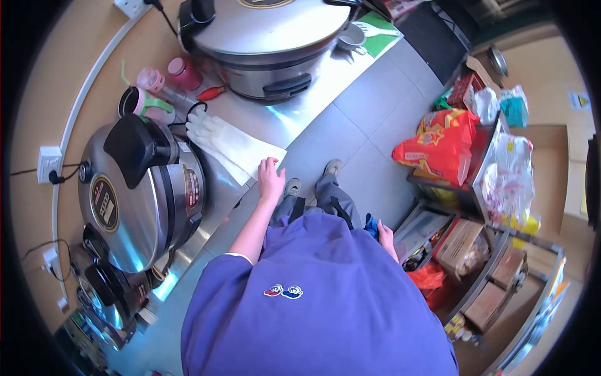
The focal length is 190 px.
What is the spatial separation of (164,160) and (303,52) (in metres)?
0.384

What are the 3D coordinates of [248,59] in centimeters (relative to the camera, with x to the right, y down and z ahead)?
(-12.1, -26.1, 33.4)

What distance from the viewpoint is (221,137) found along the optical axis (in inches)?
23.37

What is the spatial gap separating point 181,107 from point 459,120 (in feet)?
5.531

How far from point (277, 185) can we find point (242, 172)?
0.164m

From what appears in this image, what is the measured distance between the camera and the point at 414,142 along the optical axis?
49.03 inches

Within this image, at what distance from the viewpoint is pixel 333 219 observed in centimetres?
42.8

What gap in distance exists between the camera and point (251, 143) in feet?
2.033

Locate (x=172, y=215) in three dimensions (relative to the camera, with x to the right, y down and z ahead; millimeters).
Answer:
(-308, 75, 364)

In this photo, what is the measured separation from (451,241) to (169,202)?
1373mm

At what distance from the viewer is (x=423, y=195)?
148.7cm

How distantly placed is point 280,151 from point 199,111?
13.10 inches

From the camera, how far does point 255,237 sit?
439 mm

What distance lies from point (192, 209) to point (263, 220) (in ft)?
0.715

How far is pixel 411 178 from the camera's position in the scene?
152.0 centimetres

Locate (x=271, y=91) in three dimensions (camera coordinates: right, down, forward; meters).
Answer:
(-0.096, -0.257, 0.493)

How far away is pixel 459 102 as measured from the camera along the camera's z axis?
1.118m

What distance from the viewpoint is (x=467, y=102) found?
3.751ft
